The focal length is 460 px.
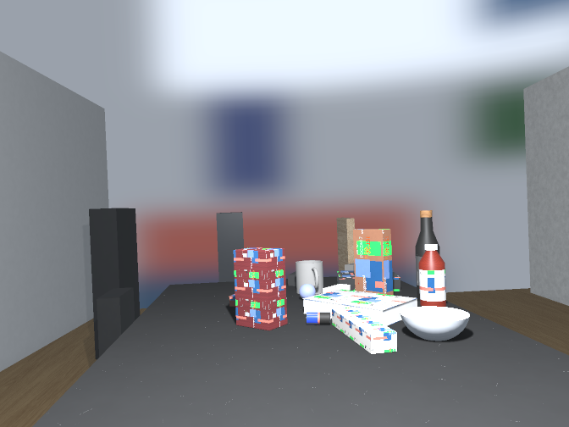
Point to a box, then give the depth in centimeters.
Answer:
(372, 261), 119.2 centimeters

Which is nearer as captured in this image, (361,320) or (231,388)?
(231,388)

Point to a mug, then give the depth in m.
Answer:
(310, 274), 1.318 m

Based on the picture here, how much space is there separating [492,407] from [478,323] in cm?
41.4

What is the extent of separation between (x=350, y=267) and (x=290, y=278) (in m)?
0.213

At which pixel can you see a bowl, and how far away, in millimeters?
(435, 327), 810 millimeters

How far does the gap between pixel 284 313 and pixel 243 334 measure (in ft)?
0.356

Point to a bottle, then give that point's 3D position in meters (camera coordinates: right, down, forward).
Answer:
[432, 278], at (0.352, 0.155, 1.103)

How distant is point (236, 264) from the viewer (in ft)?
3.250

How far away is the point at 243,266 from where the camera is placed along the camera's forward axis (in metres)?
0.979

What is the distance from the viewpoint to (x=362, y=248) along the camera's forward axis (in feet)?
3.983

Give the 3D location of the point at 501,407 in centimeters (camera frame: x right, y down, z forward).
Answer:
(26.3, 23.5, 56.2)

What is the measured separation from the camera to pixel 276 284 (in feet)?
3.169

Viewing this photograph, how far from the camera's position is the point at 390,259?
3.902ft

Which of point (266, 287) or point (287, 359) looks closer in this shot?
point (287, 359)

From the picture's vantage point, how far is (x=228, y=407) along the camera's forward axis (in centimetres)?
58.5

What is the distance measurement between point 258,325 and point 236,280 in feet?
0.352

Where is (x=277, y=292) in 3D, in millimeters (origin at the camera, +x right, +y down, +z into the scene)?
(-15, 168, 968)

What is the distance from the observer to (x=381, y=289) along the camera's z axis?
1.176 metres

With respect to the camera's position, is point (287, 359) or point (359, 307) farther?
point (359, 307)

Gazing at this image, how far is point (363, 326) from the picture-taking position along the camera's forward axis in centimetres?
82.3
